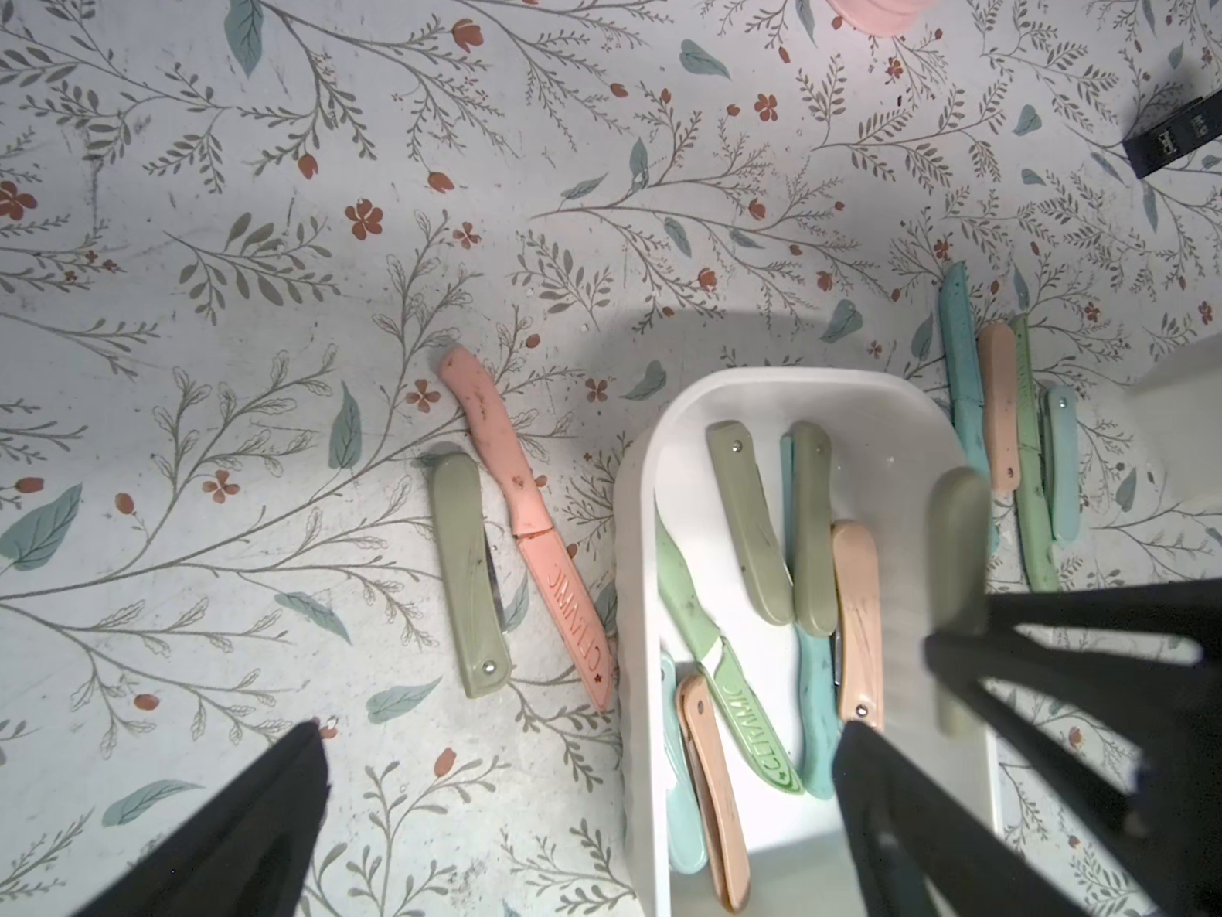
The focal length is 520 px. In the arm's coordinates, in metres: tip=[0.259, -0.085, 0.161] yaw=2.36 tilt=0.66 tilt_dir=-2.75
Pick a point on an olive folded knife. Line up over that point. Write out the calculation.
Olive folded knife: at (465, 575)
Where the gripper would land: (486, 617)
Gap right in the picture ≈ -0.010 m
Gap up in the picture ≈ 0.017 m
Picture right, in the arm's axes = (cos(yaw), sin(yaw)) = (cos(2.36), sin(2.36)) = (-0.710, 0.704)
Picture up, in the arm's axes = (-sin(yaw), cos(yaw)) = (-0.704, -0.710)
Move = gap right × picture right + gap up × picture up = -0.010 × (-0.710, 0.704) + 0.017 × (-0.704, -0.710) = (-0.005, -0.019) m
Goal = tip + move = (0.259, -0.085) + (-0.005, -0.019) = (0.254, -0.104) m
Distance to move = √((-0.005)² + (-0.019)²) = 0.01965 m
Lined up to begin with (within 0.02 m)? 0.01965 < 0.02, so yes
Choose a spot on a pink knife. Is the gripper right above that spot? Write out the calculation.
Pink knife: at (527, 543)
Where the gripper would land: (486, 617)
Gap right in the picture ≈ 0.018 m
Gap up in the picture ≈ 0.030 m
Picture right, in the arm's axes = (cos(yaw), sin(yaw)) = (cos(2.36), sin(2.36)) = (-0.710, 0.704)
Picture up, in the arm's axes = (-sin(yaw), cos(yaw)) = (-0.704, -0.710)
Move = gap right × picture right + gap up × picture up = 0.018 × (-0.710, 0.704) + 0.030 × (-0.704, -0.710) = (-0.034, -0.009) m
Goal = tip + move = (0.259, -0.085) + (-0.034, -0.009) = (0.225, -0.094) m
Distance to move = √((-0.034)² + (-0.009)²) = 0.035 m
Lined up (within 0.02 m)? 0.035 ≥ 0.02, so no
